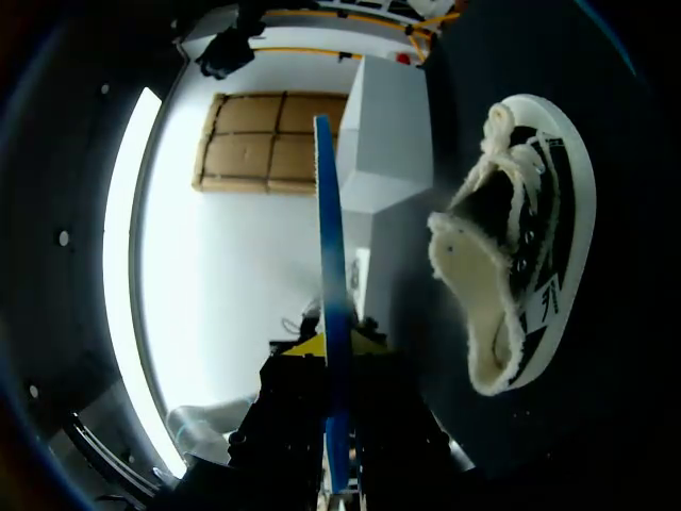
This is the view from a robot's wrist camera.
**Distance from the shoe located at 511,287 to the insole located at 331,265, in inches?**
~3.7 in

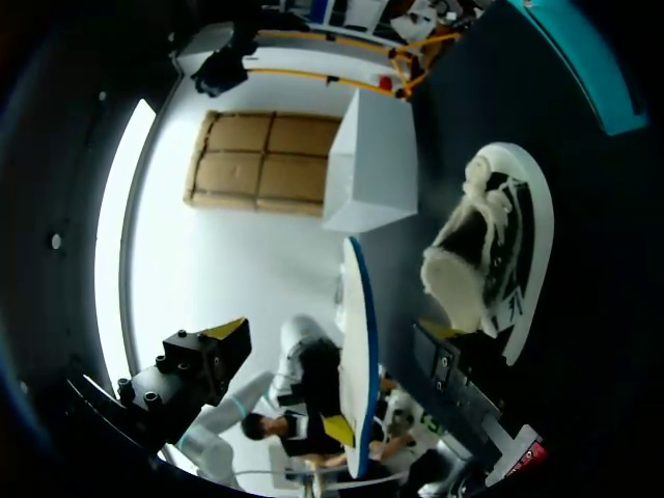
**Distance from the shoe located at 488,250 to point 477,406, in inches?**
~5.0 in

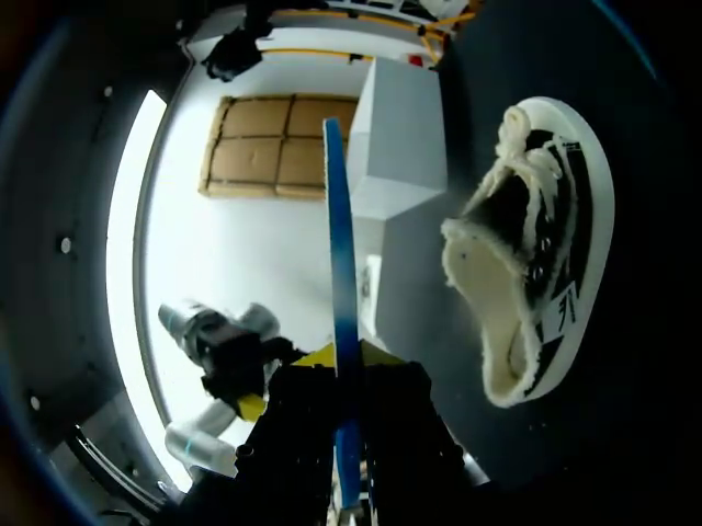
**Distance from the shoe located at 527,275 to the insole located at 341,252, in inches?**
~3.7 in

